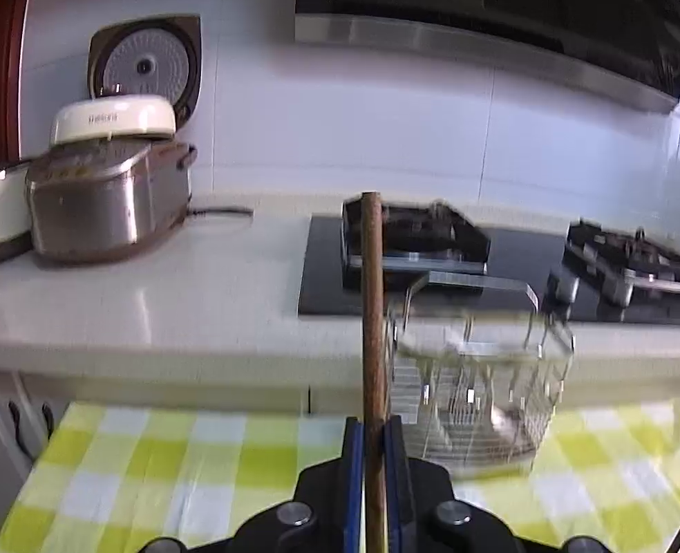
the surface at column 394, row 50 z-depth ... 828 millimetres
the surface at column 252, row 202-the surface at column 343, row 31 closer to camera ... The surface at column 343, row 31
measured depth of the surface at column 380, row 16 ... 696 millimetres
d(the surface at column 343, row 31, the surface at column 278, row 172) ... 338 millimetres
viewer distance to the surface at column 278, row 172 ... 923 millimetres
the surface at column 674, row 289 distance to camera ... 616 millimetres
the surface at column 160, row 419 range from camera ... 421 millimetres
